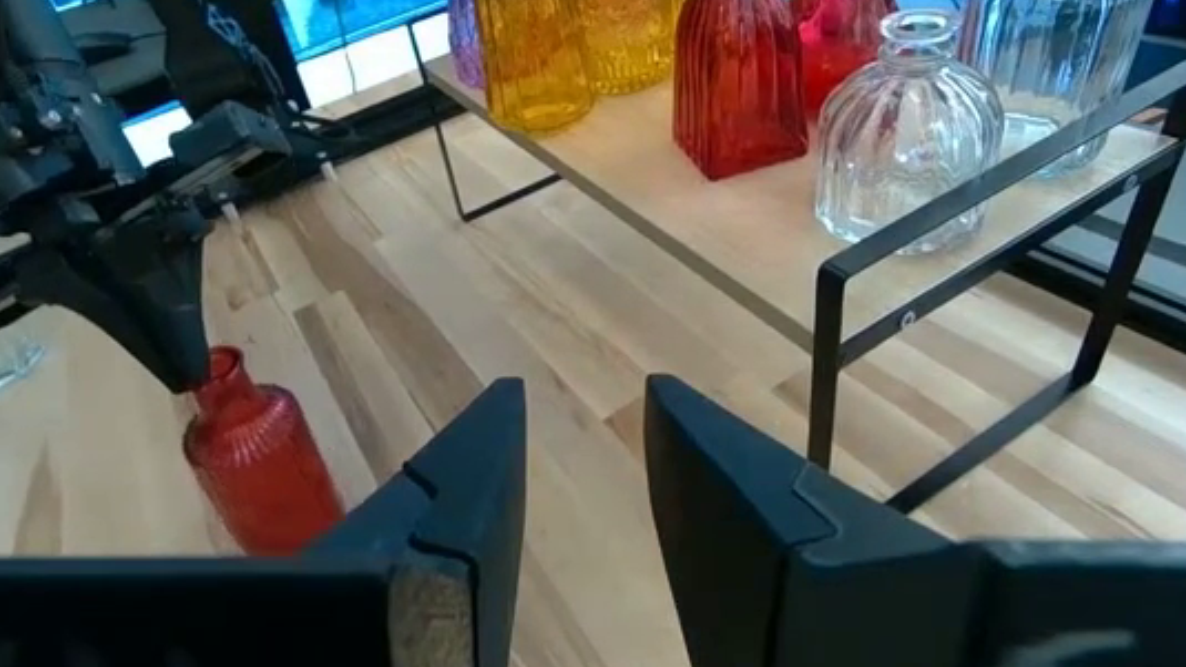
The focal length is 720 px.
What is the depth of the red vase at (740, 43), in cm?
31.9
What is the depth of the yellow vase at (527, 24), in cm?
40.2
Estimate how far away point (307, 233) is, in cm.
68.0
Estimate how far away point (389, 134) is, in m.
0.808
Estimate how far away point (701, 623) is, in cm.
8.1
